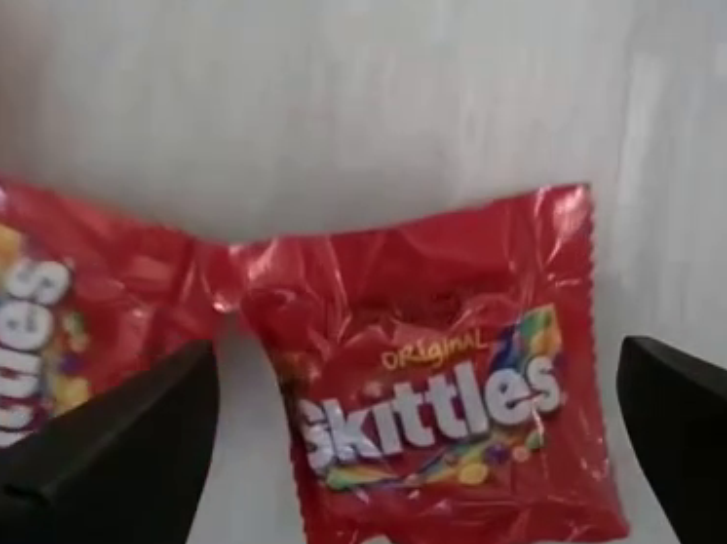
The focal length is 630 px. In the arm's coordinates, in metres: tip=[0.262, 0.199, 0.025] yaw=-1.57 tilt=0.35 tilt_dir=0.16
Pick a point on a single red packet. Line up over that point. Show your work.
Single red packet: pixel (427, 387)
Spot straight below the gripper: (426, 372)
Offset right in the picture ~ 0.000 m
Offset up in the picture ~ -0.003 m
Picture right, in the arm's axes = (cos(yaw), sin(yaw)) = (cos(-1.57), sin(-1.57)) = (0.001, -1.000)
Picture up, in the arm's axes = (-sin(yaw), cos(yaw)) = (1.000, 0.001)
Move = offset right * picture right + offset up * picture up = 0.000 * (0.001, -1.000) + (-0.003) * (1.000, 0.001) = (-0.003, 0.000) m
Target = tip + move = (0.262, 0.199) + (-0.003, 0.000) = (0.259, 0.199) m
Distance to move = sqrt((-0.003)**2 + 0.000**2) = 0.003 m
Lined up before moving (within 0.02 m)? 0.003 < 0.02, so yes
